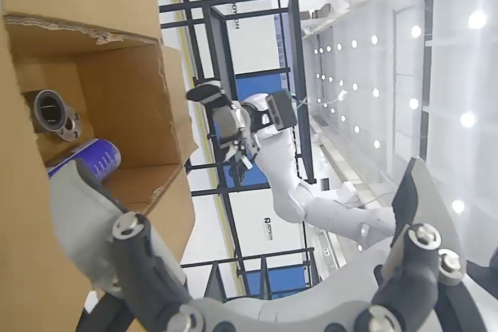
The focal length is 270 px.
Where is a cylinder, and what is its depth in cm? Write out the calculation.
Position in the image: (52, 113)
Endpoints: (40, 90), (54, 131)
Apparent span = √((54 - 40)² + (131 - 90)²) = 43 px
True span ≈ 5.8 cm
Distance from the camera = focal length · true span / apparent span = 270 · 5.8 / 43 = 36.4 cm
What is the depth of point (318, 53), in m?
6.40
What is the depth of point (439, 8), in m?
4.32
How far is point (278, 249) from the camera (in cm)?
362.0
